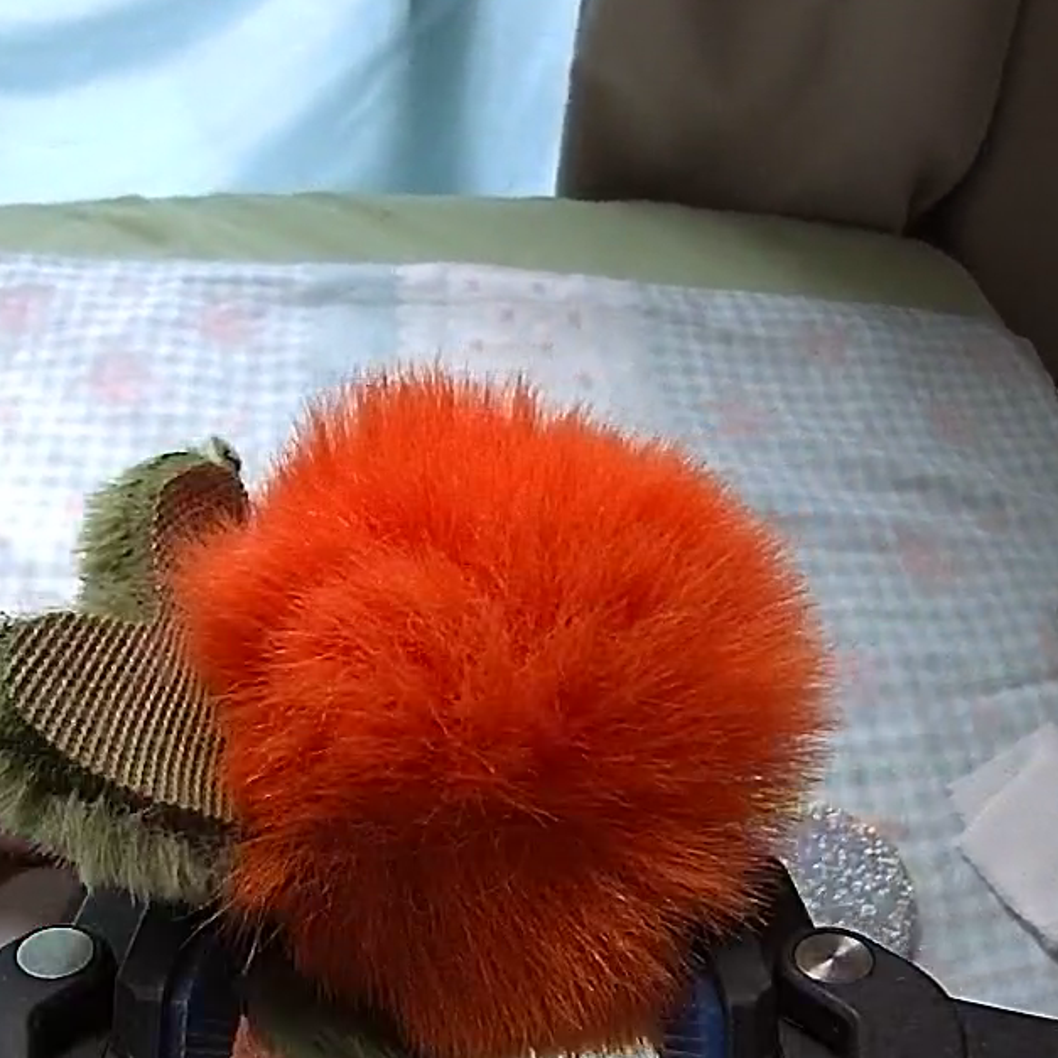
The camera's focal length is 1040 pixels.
**Question:** If the camera panned left, would the silver glittery disc seen at (854, 885)'s distance from the centre of the view grow?
A) no B) yes
**Answer:** B)

**Question:** If this photo were rotated 90 degrees clockwise, would the silver glittery disc seen at (854, 885) be below or above the orange fluffy plush seen at (508, 663)?
A) above B) below
**Answer:** B)

